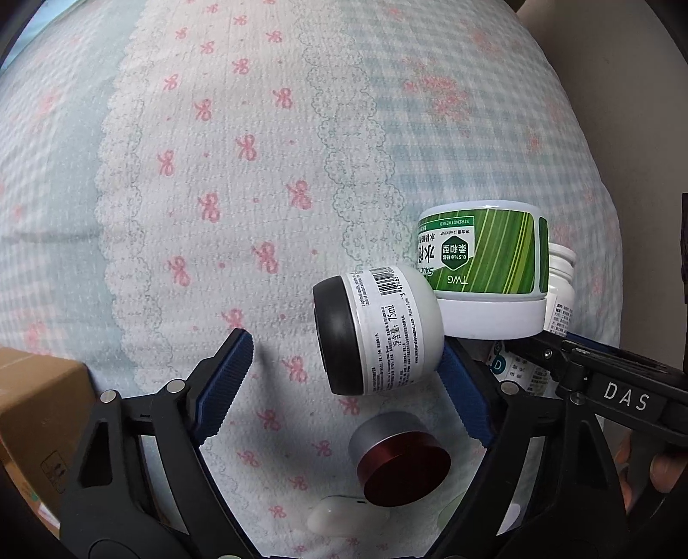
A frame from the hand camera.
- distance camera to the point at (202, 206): 0.122 meters
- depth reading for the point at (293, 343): 0.132 meters
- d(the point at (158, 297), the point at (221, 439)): 0.093 meters
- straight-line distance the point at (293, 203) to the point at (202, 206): 0.049 meters
